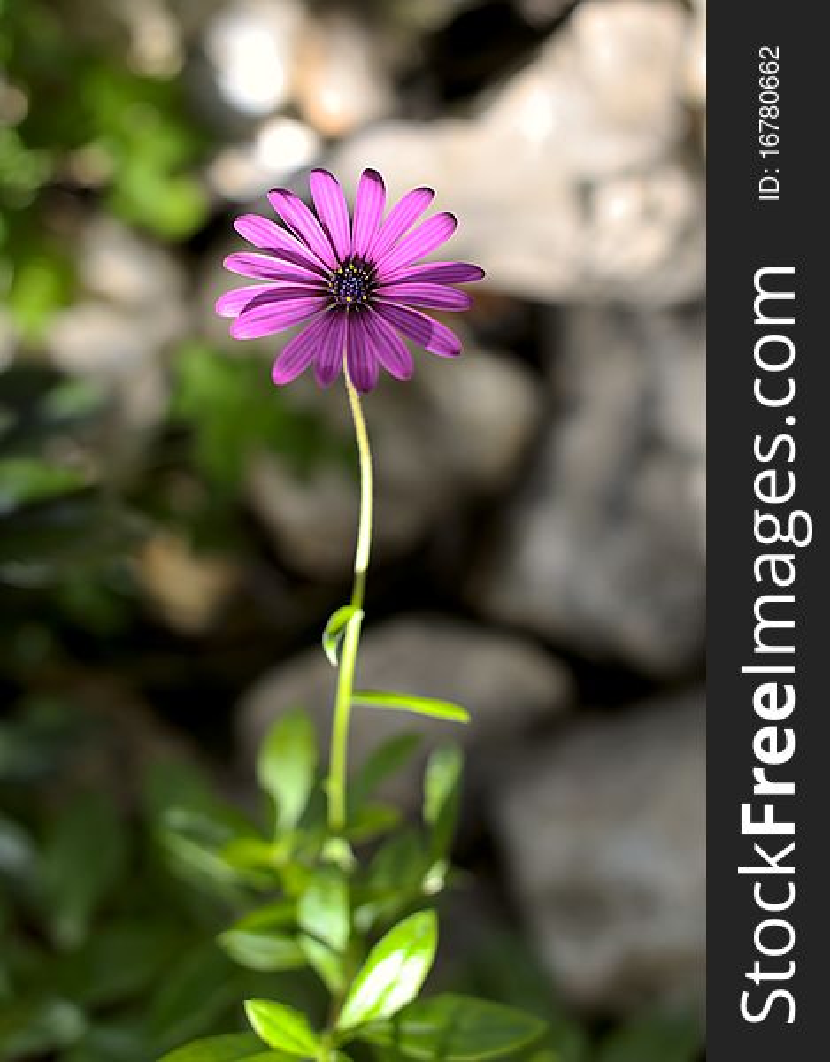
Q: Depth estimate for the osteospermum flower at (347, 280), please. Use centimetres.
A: About 35.3 cm
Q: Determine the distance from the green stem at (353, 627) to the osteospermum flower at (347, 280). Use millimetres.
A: About 71 mm
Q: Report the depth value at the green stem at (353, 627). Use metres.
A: About 0.381 m
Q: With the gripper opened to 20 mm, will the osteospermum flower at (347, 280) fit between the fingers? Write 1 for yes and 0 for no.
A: 0
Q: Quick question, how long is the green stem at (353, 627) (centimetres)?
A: About 9.6 cm
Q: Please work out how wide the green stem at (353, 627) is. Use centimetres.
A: About 0.3 cm
